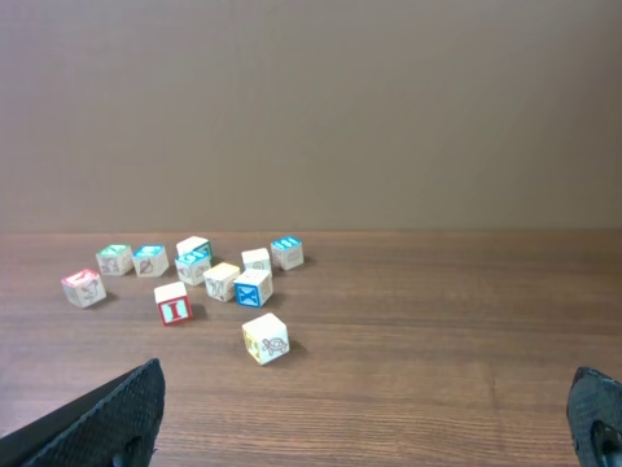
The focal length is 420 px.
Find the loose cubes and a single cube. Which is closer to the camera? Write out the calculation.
Loose cubes: pixel (195, 271), depth ≈ 50.4 cm
Single cube: pixel (263, 340), depth ≈ 36.9 cm
Depths: 36.9 < 50.4
Closer: single cube
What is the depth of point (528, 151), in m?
0.59
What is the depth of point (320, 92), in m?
0.57
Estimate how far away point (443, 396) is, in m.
0.34
